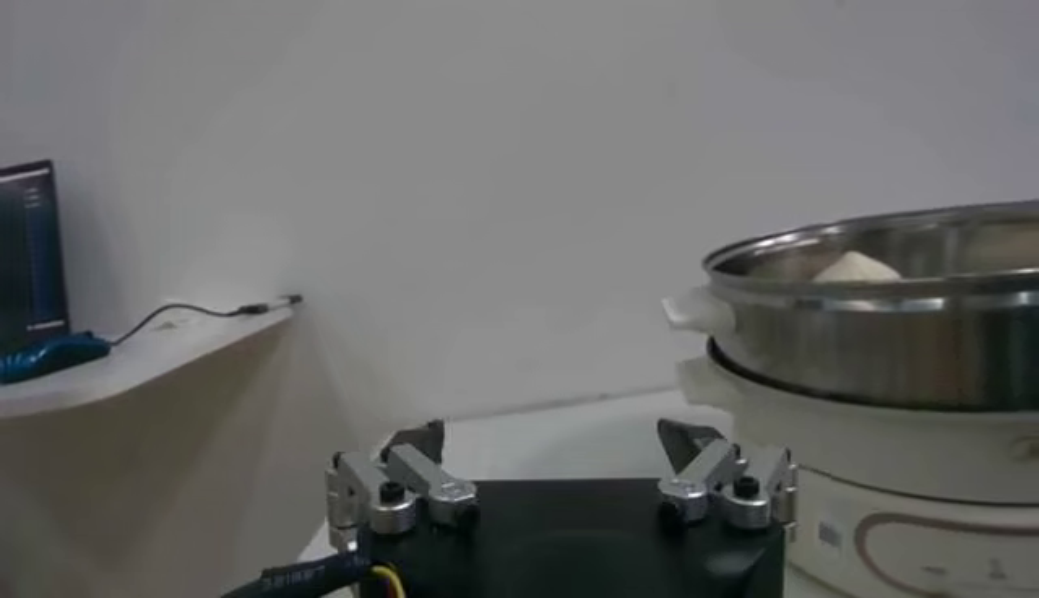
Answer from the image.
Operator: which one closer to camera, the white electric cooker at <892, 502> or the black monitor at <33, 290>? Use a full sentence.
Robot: Comparing the white electric cooker at <892, 502> with the black monitor at <33, 290>, the nearer to the camera is the white electric cooker.
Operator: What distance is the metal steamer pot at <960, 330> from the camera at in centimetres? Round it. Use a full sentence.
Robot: The metal steamer pot at <960, 330> lies at roughly 27 cm from the camera.
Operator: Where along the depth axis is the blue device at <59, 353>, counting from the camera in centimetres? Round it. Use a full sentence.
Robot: The estimated depth of the blue device at <59, 353> from the camera is 53 cm.
